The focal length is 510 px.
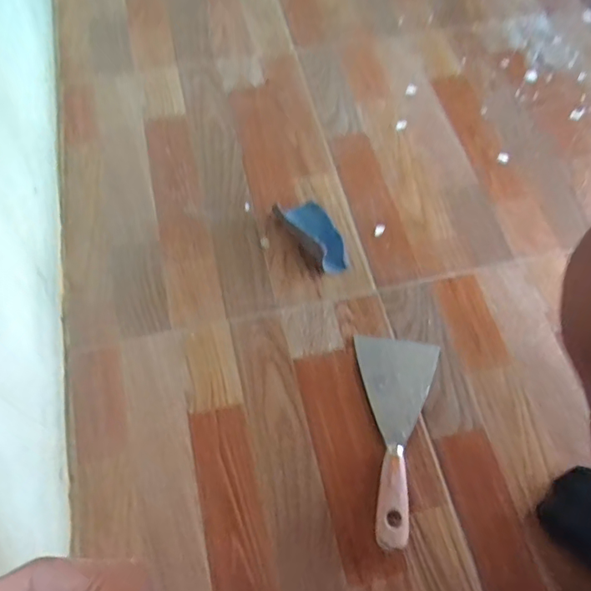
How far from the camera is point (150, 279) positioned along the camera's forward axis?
1.863ft

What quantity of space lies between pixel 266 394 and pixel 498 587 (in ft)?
0.888

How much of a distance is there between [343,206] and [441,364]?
0.714 feet

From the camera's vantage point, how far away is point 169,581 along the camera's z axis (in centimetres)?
43.9

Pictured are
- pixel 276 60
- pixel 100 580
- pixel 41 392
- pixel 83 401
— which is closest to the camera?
pixel 100 580

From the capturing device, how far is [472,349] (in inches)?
21.70

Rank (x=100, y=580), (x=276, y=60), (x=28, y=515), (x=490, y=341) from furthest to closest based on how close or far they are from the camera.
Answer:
(x=276, y=60)
(x=490, y=341)
(x=28, y=515)
(x=100, y=580)

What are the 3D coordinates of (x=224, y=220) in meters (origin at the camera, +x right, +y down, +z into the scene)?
(-0.085, -0.089, 0.608)

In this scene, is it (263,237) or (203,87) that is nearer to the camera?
(263,237)

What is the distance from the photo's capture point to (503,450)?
49.8 centimetres

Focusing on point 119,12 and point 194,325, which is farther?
point 119,12

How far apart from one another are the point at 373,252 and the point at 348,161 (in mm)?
140

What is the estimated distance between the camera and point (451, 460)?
0.495 metres

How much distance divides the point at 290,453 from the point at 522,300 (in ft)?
1.035

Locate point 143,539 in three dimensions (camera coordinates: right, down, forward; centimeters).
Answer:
(-13.6, 21.8, 45.4)

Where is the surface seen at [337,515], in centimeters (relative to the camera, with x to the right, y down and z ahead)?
(3.9, 20.3, 46.9)

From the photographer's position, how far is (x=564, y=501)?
1.534ft

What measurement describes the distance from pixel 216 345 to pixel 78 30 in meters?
0.527

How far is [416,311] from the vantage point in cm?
56.3

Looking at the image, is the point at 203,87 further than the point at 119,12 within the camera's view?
No

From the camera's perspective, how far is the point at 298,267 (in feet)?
1.894

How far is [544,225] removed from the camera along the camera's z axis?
62.5cm

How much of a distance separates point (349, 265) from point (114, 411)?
0.291 meters
